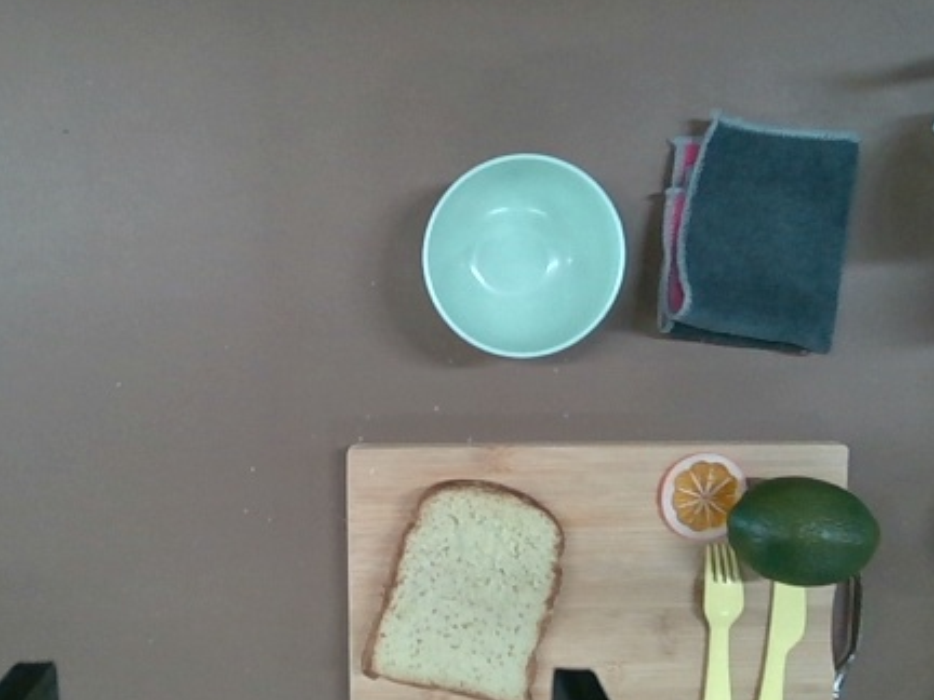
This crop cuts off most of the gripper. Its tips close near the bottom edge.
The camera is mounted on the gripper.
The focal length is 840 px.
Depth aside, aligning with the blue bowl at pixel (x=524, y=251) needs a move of 11 cm to the right and 10 cm up.
